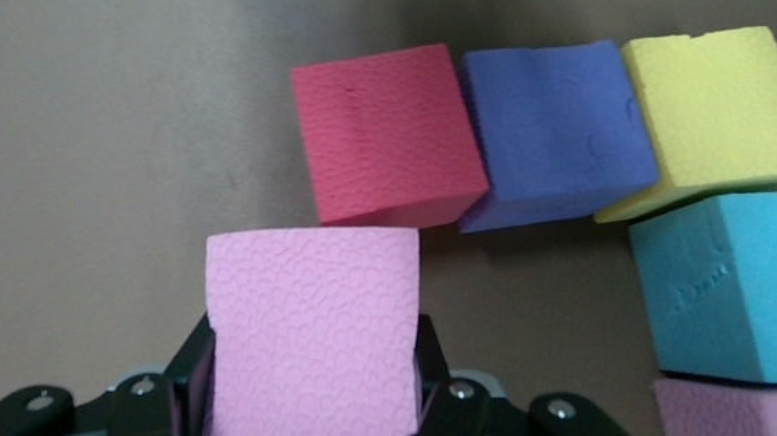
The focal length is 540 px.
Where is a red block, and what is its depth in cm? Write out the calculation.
Location: (385, 134)
Opposite edges: (307, 157), (470, 128)
Size in the image = sqrt((470 - 307)**2 + (157 - 128)**2) = 166 px
Physical size ~ 5.9 cm
Depth = focal length * physical size / size in the image = 540 * 5.9 / 166 = 19.2 cm
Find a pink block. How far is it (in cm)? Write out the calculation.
Location: (313, 349)
Opposite edges: (216, 349), (412, 353)
Size in the image = sqrt((412 - 216)**2 + (353 - 349)**2) = 196 px
Physical size ~ 5.0 cm
Depth = focal length * physical size / size in the image = 540 * 5.0 / 196 = 13.8 cm
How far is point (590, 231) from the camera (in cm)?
24.1
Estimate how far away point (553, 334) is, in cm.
22.7
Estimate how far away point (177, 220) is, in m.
0.238
